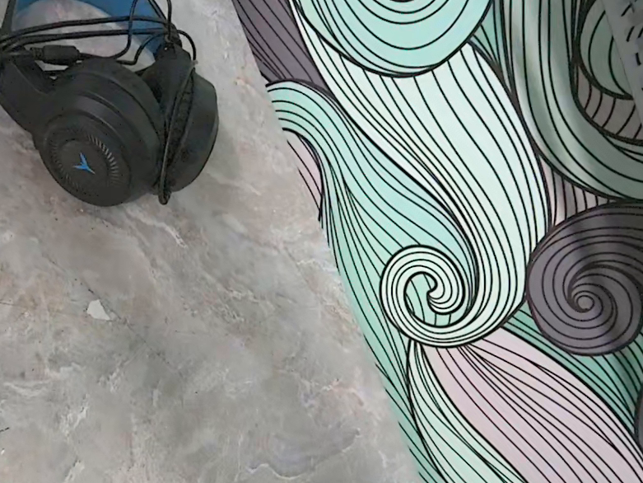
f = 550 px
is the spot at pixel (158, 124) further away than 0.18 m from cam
yes
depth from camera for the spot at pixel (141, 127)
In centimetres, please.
39.1 cm
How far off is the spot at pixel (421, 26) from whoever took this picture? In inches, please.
23.2 in
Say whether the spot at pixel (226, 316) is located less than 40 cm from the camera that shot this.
no
